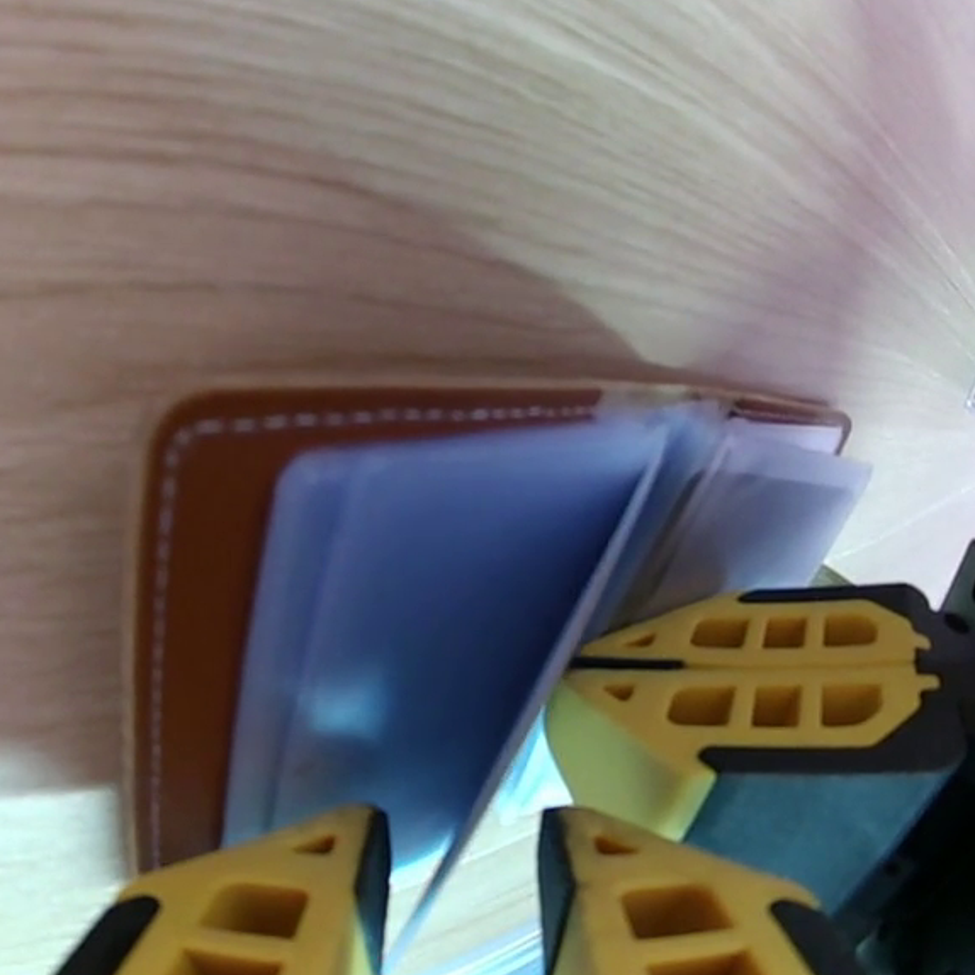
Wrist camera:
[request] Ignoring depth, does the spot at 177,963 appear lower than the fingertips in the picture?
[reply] Yes.
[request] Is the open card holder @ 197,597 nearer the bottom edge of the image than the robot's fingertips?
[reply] No.
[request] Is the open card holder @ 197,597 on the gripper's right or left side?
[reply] For the open card holder @ 197,597, it's left.
